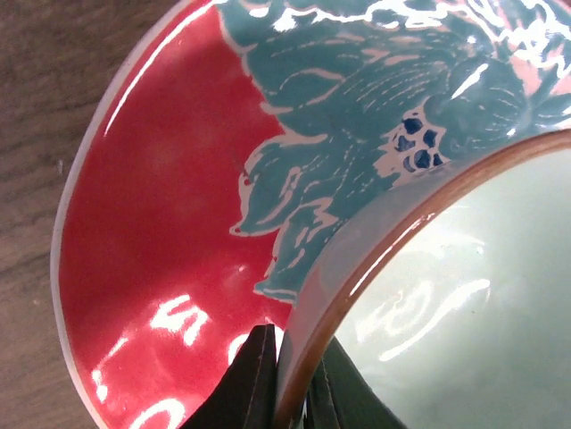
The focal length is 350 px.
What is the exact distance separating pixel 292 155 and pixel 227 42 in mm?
41

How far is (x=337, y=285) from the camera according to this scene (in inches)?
2.75

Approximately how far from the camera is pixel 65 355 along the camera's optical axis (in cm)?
10.4

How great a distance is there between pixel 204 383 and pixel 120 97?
0.327 ft

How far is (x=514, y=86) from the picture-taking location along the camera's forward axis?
5.00 inches

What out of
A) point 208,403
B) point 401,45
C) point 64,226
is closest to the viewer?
point 208,403

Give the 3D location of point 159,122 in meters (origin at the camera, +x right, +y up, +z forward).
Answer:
(-0.038, 0.028, 0.102)

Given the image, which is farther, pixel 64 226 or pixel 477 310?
pixel 477 310

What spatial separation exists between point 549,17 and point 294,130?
0.093m

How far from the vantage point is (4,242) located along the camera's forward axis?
5.72 inches

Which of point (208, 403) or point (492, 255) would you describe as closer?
point (208, 403)

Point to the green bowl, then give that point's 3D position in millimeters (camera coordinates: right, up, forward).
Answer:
(464,296), at (65, -29, 128)

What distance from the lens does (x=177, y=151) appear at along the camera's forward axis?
0.107m

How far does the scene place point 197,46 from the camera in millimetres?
98

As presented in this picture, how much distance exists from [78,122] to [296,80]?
91mm

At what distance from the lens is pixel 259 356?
2.86 inches

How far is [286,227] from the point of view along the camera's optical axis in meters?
0.128

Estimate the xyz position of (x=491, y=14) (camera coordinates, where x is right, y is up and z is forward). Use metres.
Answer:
(0.067, 0.067, 0.115)
